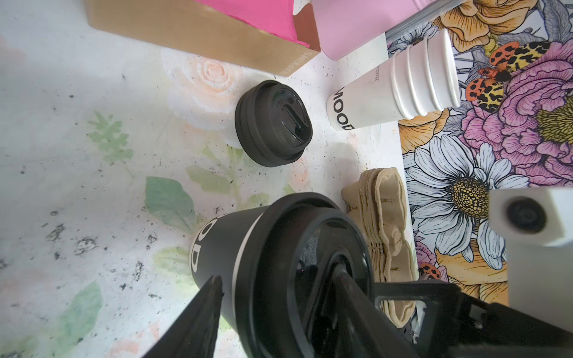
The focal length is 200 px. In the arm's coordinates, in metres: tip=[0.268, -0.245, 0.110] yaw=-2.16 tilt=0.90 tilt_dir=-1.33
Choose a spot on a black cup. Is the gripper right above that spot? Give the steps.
Black cup: at (273, 250)
Spot straight below the gripper: (280, 287)
Offset right in the image ~ -0.011 m
Offset up in the image ~ 0.018 m
Image right, in the arm's axes = (cos(yaw), sin(yaw)) = (cos(-2.16), sin(-2.16)) = (-0.556, -0.831)
Image up, in the arm's axes = (-sin(yaw), cos(yaw)) = (0.831, -0.556)
Move = offset right * image right + offset up * image up = -0.011 * (-0.556, -0.831) + 0.018 * (0.831, -0.556) = (0.021, -0.001) m
Goal = tip + move = (0.268, -0.245) + (0.021, -0.001) = (0.289, -0.246) m
Length of the move = sqrt(0.021**2 + (-0.001)**2) = 0.021 m
Lined up (within 0.02 m)? 0.021 >= 0.02, so no
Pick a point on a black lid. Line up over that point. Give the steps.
Black lid: at (273, 127)
Spot straight below the gripper: (280, 287)
Offset right in the image ~ 0.051 m (measured parallel to the ground, though from here the point appears left of the landing spot)
Offset up in the image ~ 0.107 m
Image right, in the arm's axes = (cos(yaw), sin(yaw)) = (cos(-2.16), sin(-2.16)) = (-0.556, -0.831)
Image up, in the arm's axes = (-sin(yaw), cos(yaw)) = (0.831, -0.556)
Move = offset right * image right + offset up * image up = 0.051 * (-0.556, -0.831) + 0.107 * (0.831, -0.556) = (0.061, -0.102) m
Goal = tip + move = (0.268, -0.245) + (0.061, -0.102) = (0.329, -0.347) m
Length of the move = sqrt(0.061**2 + (-0.102)**2) = 0.119 m
Already lined up (within 0.02 m)? 0.119 >= 0.02, so no
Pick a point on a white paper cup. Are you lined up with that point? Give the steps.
White paper cup: at (440, 54)
Spot straight below the gripper: (280, 287)
Offset right in the image ~ 0.199 m
Offset up in the image ~ 0.191 m
Image right, in the arm's axes = (cos(yaw), sin(yaw)) = (cos(-2.16), sin(-2.16)) = (-0.556, -0.831)
Image up, in the arm's axes = (-sin(yaw), cos(yaw)) = (0.831, -0.556)
Move = offset right * image right + offset up * image up = 0.199 * (-0.556, -0.831) + 0.191 * (0.831, -0.556) = (0.048, -0.272) m
Goal = tip + move = (0.268, -0.245) + (0.048, -0.272) = (0.316, -0.517) m
Length of the move = sqrt(0.048**2 + (-0.272)**2) = 0.276 m
Lined up (within 0.02 m)? 0.276 >= 0.02, so no
